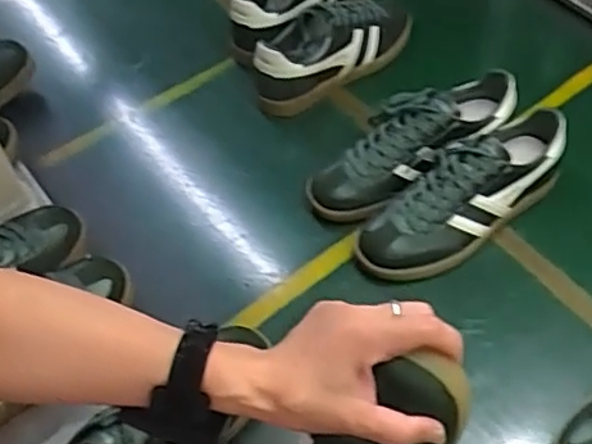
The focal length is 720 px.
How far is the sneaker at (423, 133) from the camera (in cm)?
84.2
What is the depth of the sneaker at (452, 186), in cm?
80.5
